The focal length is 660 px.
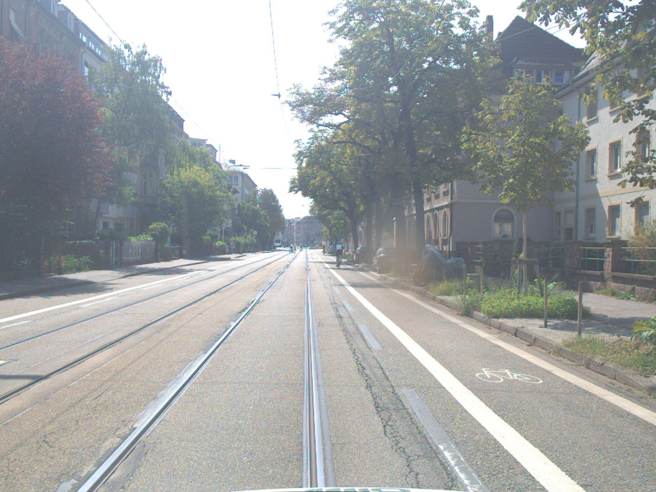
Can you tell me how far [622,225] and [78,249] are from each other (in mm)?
27001

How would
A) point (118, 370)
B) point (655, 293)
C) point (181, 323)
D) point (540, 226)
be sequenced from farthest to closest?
point (540, 226), point (655, 293), point (181, 323), point (118, 370)

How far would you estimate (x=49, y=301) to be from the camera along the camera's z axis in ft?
58.5

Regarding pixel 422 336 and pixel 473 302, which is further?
pixel 473 302

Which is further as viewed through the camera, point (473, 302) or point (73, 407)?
point (473, 302)

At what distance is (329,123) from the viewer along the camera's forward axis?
34.3 metres

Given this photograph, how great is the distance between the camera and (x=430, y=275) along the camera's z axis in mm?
24841

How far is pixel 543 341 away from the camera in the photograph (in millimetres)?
11157

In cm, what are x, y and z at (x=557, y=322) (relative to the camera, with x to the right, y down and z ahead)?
(464, 148, 1344)

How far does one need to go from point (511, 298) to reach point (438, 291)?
17.8 ft

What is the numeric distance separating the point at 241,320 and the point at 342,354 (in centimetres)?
471

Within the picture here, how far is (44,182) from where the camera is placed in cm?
2459

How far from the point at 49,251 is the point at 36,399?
76.6 feet

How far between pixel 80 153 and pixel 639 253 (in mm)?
19961

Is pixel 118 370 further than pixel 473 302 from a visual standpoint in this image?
No

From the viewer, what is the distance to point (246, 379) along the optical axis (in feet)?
24.7

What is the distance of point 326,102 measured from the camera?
3310cm

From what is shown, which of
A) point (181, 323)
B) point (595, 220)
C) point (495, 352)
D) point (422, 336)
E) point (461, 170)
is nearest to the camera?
point (495, 352)

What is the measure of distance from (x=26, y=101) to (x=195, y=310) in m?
14.8

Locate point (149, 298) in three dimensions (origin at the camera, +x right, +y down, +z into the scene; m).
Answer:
(-5.08, 1.43, 18.75)

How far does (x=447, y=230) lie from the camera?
4287 centimetres

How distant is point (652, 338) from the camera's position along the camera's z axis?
29.5 ft

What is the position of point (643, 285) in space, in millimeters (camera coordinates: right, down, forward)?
(8523, 1016, 17979)
